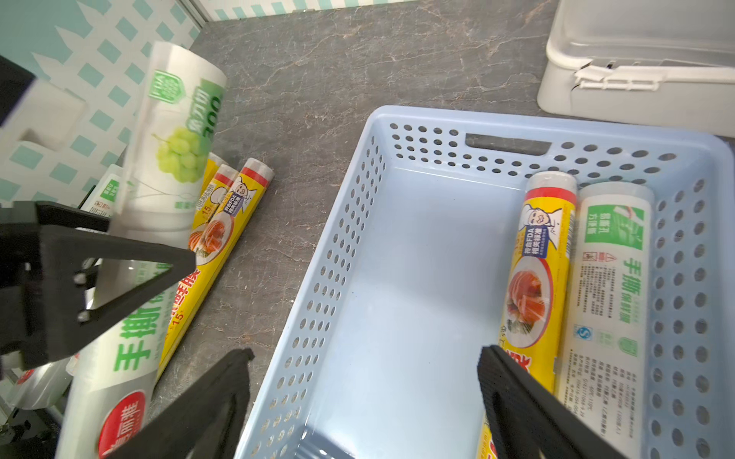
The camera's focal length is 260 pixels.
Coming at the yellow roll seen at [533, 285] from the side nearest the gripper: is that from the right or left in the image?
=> left
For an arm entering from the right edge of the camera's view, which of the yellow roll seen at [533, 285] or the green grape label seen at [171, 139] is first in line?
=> the yellow roll
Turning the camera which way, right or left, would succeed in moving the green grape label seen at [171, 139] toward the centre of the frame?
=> left
